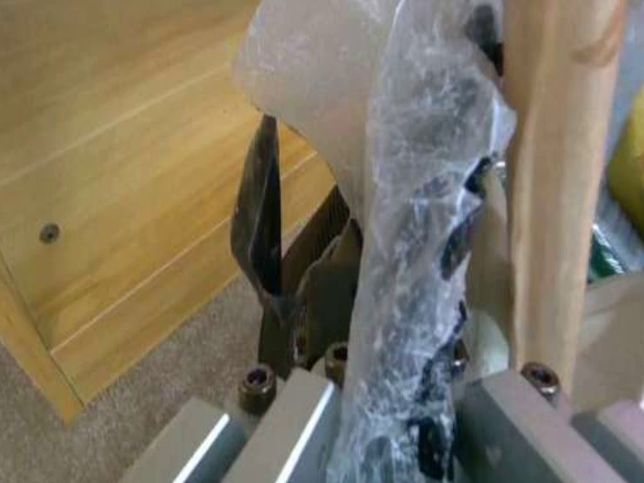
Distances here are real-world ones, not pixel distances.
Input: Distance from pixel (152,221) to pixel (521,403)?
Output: about 30.6 centimetres
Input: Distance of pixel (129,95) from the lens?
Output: about 36.7 centimetres
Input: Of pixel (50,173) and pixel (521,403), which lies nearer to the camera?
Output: pixel (521,403)
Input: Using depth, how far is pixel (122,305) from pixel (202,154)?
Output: about 12.4 centimetres
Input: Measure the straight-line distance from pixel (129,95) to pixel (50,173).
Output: about 8.3 centimetres
